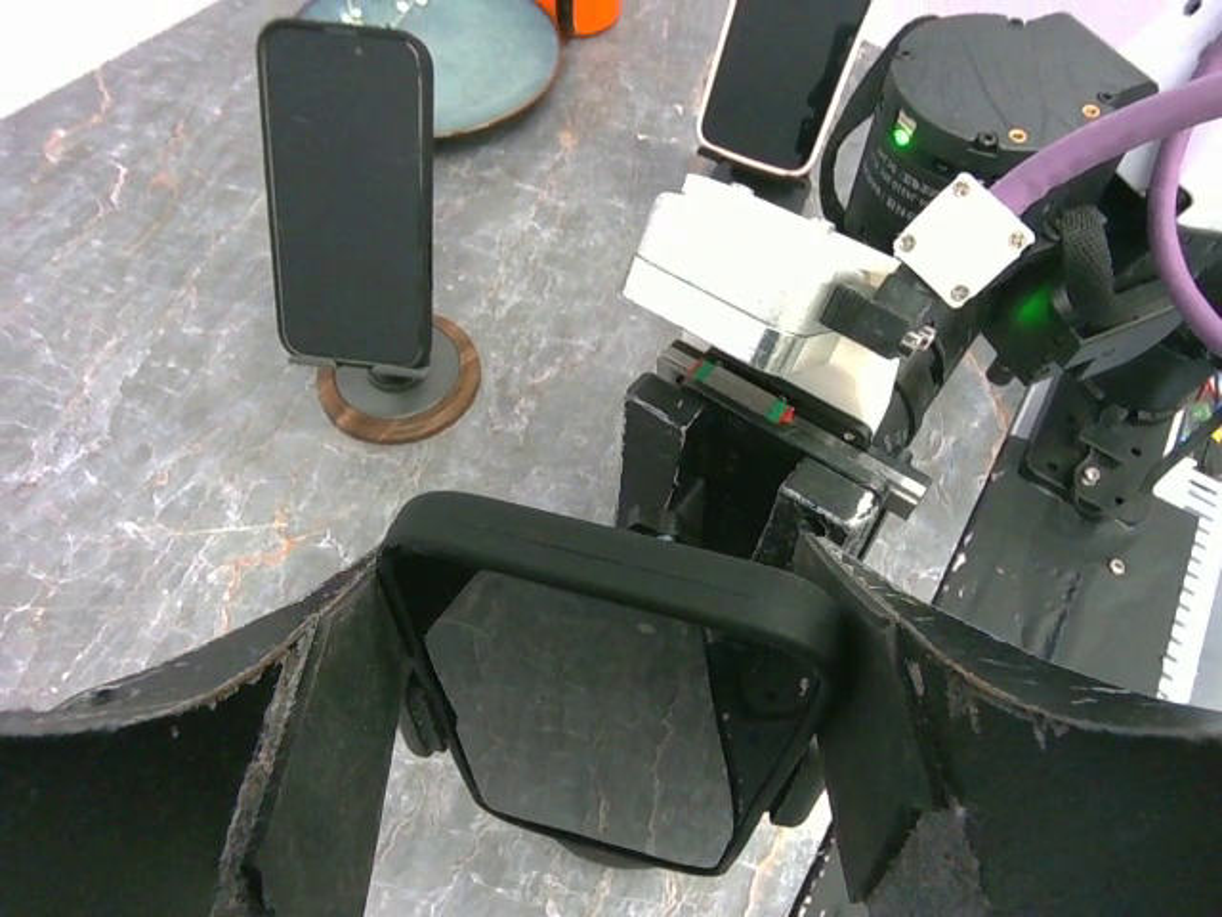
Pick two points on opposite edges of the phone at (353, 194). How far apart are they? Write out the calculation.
Physical size ≈ 7.5 cm
Edges: (268, 194), (430, 194)
Apparent size = 430 − 268 = 162 px
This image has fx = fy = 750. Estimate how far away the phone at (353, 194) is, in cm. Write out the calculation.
Depth = focal length × physical size / apparent size = 750 × 7.5 / 162 = 34.7 cm
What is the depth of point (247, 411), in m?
0.42
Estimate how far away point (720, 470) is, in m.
0.22
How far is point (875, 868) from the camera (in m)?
0.10
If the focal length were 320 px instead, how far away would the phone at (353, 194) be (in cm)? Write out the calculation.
Depth = focal length × physical size / apparent size = 320 × 7.5 / 162 = 14.8 cm
